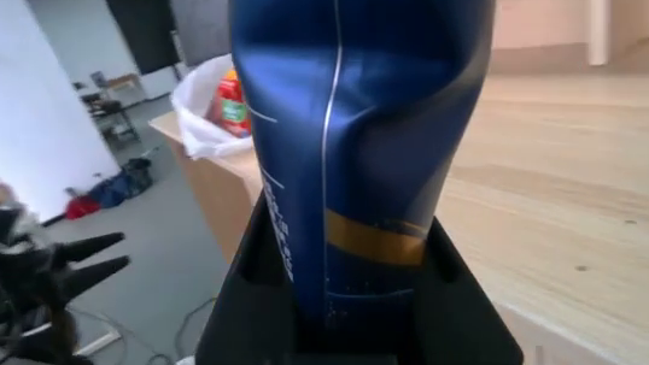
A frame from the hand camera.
the depth at the point at (x=617, y=63)? Answer: It's about 444 millimeters away.
How far is the point at (x=591, y=262) from where the picture was taken? Answer: The point at (x=591, y=262) sits about 232 millimeters away.
Can you tell how far the point at (x=559, y=109) is from the camera? Answer: I'd estimate 398 millimeters.
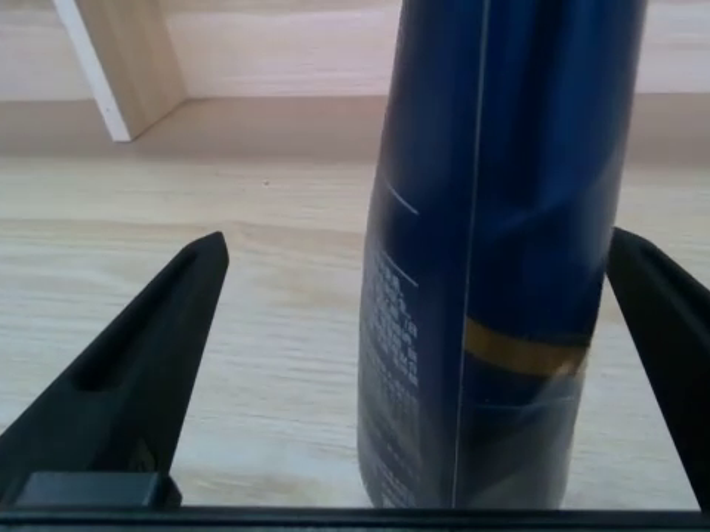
the depth at the point at (x=163, y=212)? Answer: It's about 307 millimeters away.
How far is the point at (x=644, y=331) from where the picture was taken? Answer: The point at (x=644, y=331) sits about 100 millimeters away.
Can you tell how far the point at (x=167, y=107) is from the camera? Answer: I'd estimate 458 millimeters.
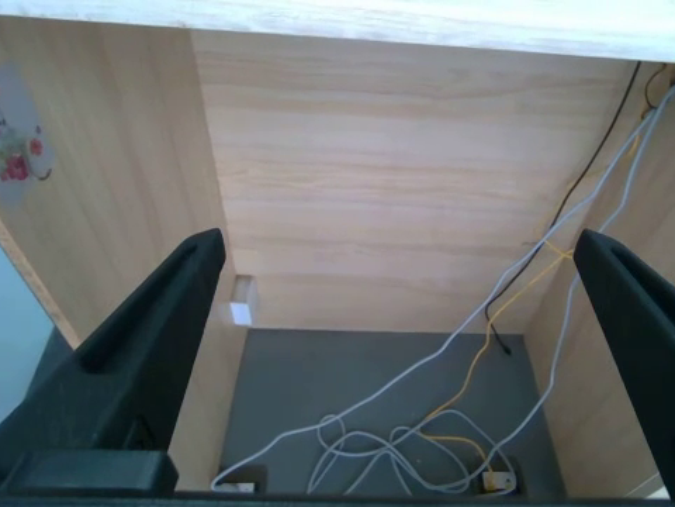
the depth at the point at (x=481, y=299)? Answer: It's about 1062 millimeters away.
How far is the point at (x=488, y=434) from where the picture was taken? Answer: The point at (x=488, y=434) sits about 993 millimeters away.
Can you tell how far the point at (x=96, y=271) is from the camera? Answer: I'd estimate 449 millimeters.
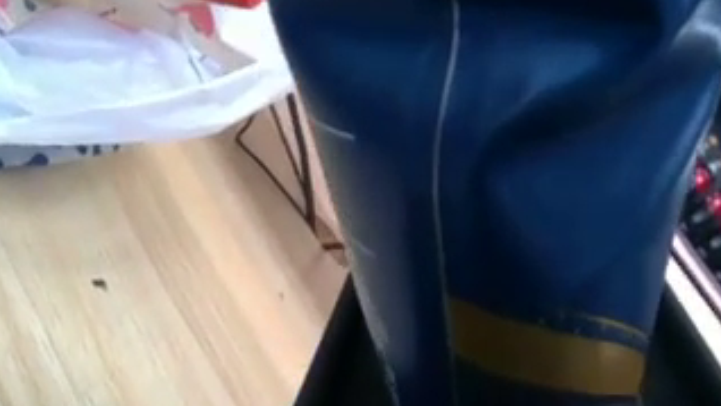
the depth at the point at (x=486, y=334)? Answer: It's about 61 millimeters away.
How far is the point at (x=137, y=198) from where the picture was taken? Answer: The point at (x=137, y=198) sits about 317 millimeters away.
Can you tell how far the point at (x=479, y=298) is from the camera? Answer: I'd estimate 59 millimeters.
